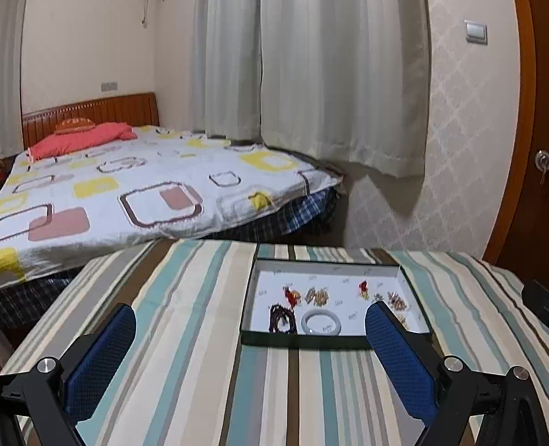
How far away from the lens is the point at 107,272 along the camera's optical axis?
54.5cm

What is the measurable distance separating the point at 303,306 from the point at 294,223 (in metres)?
0.62

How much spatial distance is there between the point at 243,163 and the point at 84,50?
7.185 ft

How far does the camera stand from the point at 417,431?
0.26 metres

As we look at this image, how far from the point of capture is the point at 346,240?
1.35m

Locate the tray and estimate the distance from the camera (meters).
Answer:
[248, 297], 0.493 meters

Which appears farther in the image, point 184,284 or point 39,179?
point 39,179

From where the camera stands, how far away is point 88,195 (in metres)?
0.80

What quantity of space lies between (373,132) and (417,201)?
325mm

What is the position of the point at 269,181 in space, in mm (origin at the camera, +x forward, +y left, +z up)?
(1069, 17, 159)

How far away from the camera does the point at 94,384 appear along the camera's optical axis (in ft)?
0.21

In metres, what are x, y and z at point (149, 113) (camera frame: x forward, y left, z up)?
(2.453, 1.231, 1.109)

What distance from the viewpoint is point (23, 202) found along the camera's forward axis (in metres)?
0.71

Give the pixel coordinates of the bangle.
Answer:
[321, 323]

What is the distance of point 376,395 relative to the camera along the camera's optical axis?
326 mm

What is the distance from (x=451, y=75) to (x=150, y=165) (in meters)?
1.30

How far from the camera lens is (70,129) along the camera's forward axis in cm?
168.3

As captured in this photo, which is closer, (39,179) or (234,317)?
(234,317)

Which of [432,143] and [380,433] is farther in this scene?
[432,143]
